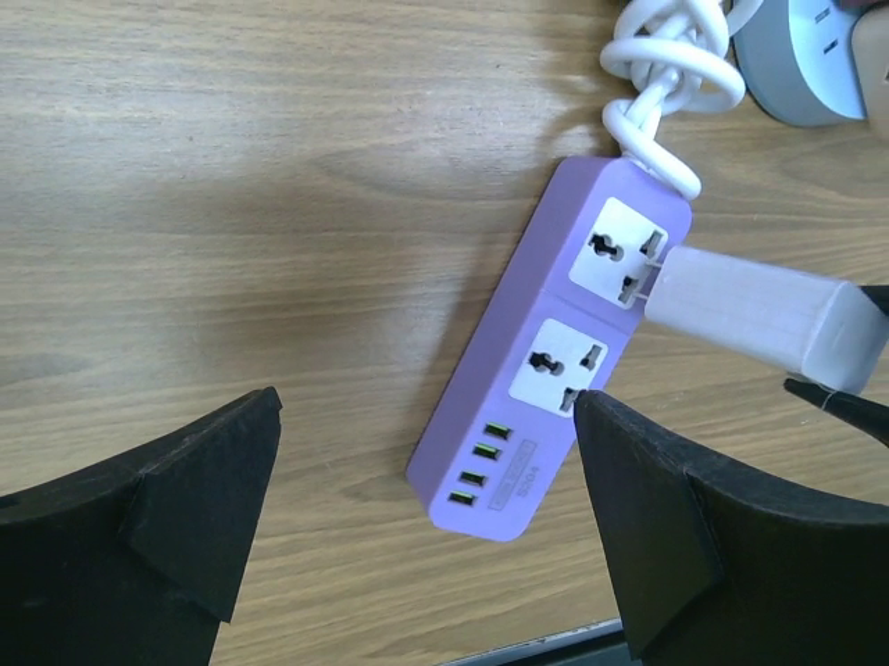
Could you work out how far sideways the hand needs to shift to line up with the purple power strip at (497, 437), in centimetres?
Right 2.5 centimeters
